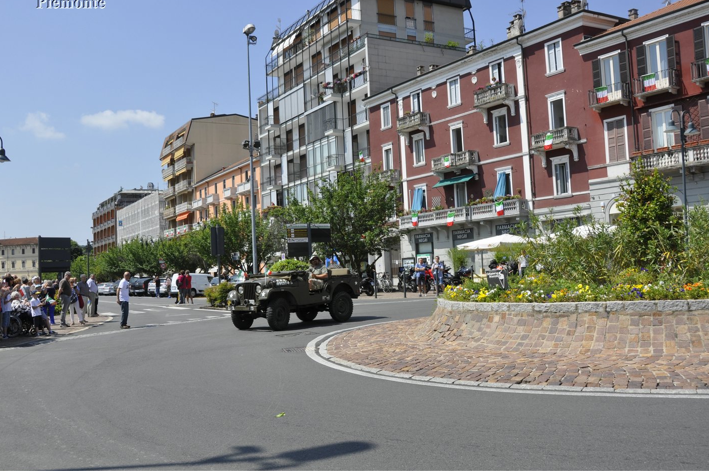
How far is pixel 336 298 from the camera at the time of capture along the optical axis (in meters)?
18.0

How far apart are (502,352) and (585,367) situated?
173 centimetres

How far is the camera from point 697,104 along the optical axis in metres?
28.9

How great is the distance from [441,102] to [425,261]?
1159 cm

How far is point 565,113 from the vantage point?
114ft

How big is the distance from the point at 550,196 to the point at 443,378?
95.7 feet

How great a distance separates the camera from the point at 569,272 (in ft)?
39.2

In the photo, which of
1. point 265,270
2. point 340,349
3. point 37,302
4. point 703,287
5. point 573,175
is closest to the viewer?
point 703,287

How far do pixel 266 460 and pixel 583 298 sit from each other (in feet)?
20.6

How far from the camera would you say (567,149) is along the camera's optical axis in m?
34.7

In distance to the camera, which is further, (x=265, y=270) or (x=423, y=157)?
(x=265, y=270)

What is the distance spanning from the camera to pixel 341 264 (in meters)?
40.3

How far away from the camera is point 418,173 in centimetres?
4450

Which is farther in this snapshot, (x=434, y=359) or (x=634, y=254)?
(x=634, y=254)

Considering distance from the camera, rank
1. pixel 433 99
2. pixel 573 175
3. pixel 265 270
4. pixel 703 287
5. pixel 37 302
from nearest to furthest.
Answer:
pixel 703 287
pixel 37 302
pixel 573 175
pixel 433 99
pixel 265 270

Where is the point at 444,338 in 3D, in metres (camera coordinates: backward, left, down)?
(-11.51, -1.56, 1.80)

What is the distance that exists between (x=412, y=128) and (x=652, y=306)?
36521 millimetres

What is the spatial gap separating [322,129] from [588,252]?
42.8 metres

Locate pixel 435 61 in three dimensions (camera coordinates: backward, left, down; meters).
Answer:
(-51.23, -6.34, -13.61)

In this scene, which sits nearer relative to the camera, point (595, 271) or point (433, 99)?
point (595, 271)

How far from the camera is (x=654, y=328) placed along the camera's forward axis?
8719mm

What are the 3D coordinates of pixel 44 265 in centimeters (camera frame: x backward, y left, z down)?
(-2343, 1125, 111)

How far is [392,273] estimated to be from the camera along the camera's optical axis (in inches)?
1848
